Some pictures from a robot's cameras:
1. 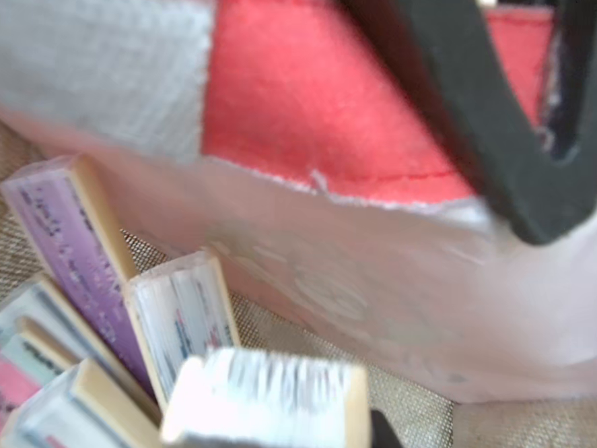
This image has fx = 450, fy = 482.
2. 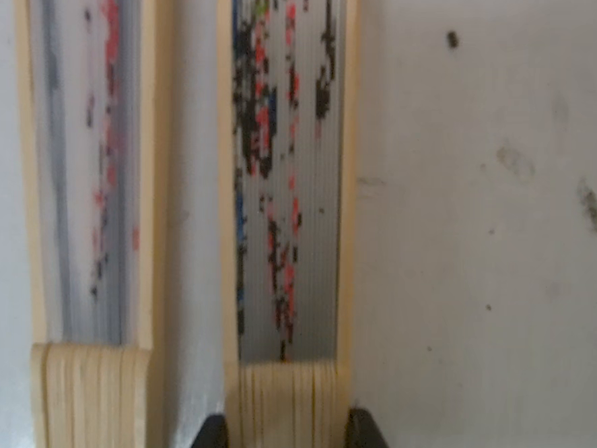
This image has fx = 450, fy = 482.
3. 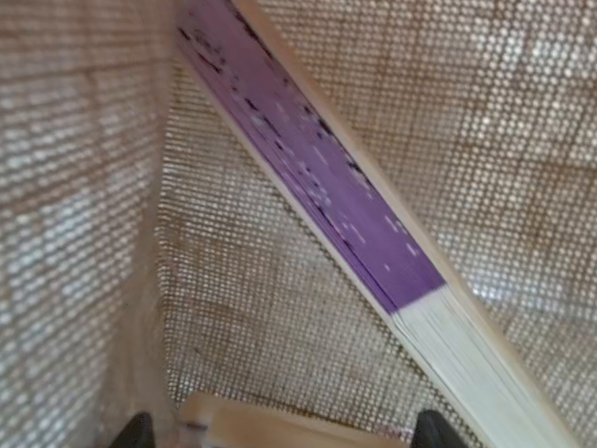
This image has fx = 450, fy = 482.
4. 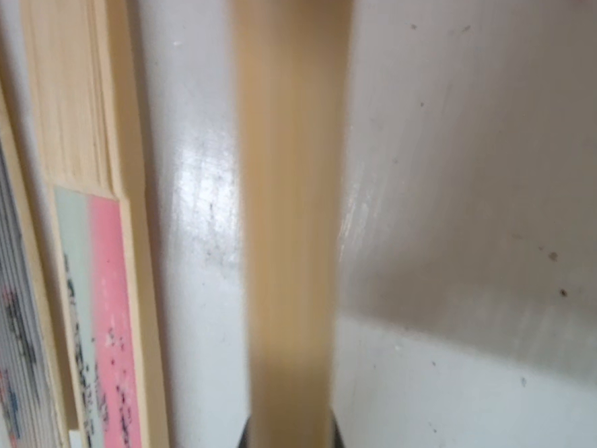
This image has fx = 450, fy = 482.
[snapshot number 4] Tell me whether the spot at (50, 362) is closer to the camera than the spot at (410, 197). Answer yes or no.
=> No.
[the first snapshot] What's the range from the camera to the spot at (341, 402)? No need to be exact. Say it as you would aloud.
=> Sixty-seven millimetres.
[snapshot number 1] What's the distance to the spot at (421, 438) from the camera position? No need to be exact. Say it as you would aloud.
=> Two hundred fifty-two millimetres.
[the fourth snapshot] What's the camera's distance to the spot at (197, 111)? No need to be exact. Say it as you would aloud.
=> One hundred nine millimetres.
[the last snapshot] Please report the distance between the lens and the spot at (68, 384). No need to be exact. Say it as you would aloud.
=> One hundred fifty-two millimetres.
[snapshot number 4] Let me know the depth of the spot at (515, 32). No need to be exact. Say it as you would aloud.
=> Ninety-one millimetres.
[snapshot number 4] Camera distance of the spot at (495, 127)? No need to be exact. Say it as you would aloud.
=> Ninety-eight millimetres.
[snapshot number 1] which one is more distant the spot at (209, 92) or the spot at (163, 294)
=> The spot at (163, 294).
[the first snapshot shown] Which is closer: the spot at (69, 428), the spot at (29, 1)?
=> The spot at (29, 1).
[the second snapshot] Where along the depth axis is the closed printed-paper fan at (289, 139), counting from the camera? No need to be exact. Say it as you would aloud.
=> Eighty-six millimetres.
